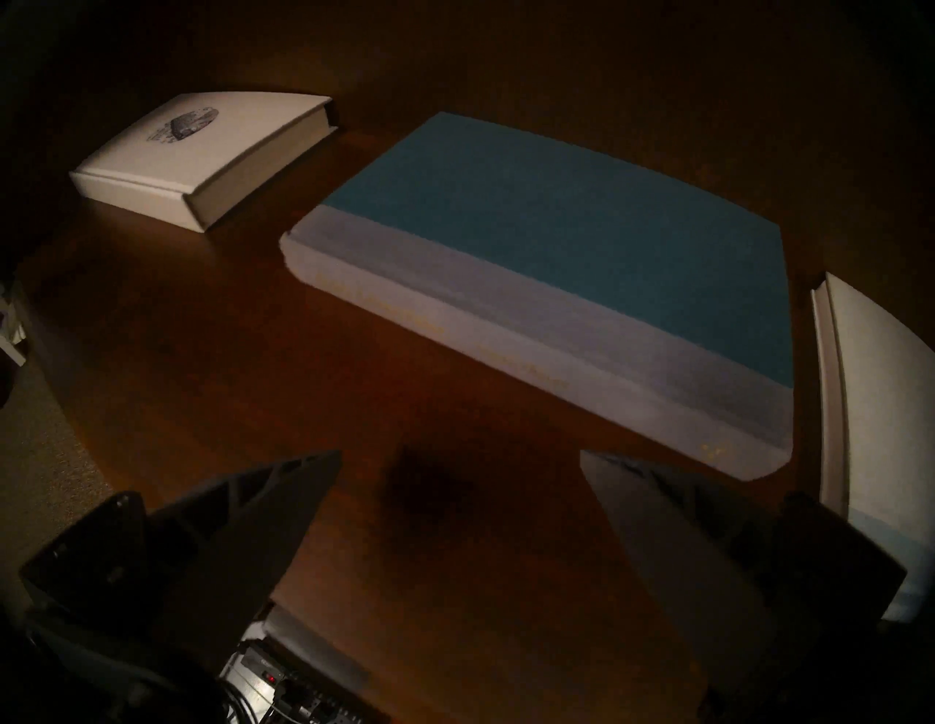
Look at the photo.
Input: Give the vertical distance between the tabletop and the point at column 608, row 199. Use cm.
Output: 3.1
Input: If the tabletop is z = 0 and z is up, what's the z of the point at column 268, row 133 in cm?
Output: 3.0
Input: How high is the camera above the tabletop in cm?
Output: 14.3
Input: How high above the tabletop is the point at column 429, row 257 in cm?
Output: 3.1
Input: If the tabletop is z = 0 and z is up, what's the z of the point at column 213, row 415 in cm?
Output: 0.0
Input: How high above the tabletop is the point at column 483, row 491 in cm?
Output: 0.0
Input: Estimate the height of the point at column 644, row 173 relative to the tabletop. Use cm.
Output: 3.1
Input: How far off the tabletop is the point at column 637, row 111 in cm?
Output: 6.2
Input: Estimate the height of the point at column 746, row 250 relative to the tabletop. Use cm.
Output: 3.0
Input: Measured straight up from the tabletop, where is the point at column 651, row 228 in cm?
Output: 3.1
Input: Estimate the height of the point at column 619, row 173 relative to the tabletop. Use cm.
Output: 3.1
